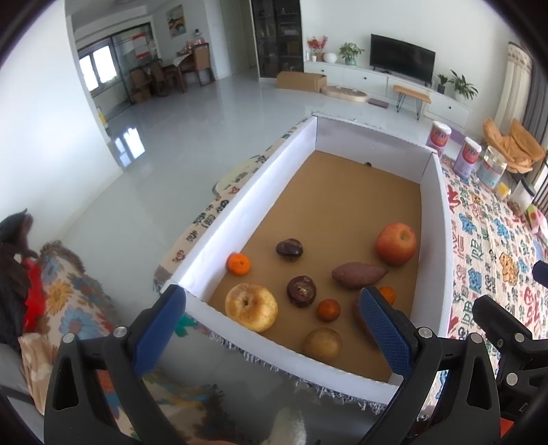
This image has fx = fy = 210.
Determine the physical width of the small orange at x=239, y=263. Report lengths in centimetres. 3.8cm
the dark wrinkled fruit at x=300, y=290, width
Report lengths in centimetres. 4.2cm
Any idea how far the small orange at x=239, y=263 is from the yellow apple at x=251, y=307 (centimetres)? 8.5cm
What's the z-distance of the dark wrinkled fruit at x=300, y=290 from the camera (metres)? 0.279m
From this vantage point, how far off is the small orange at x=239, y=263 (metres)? 0.312m
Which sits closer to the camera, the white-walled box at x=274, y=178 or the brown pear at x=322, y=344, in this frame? the brown pear
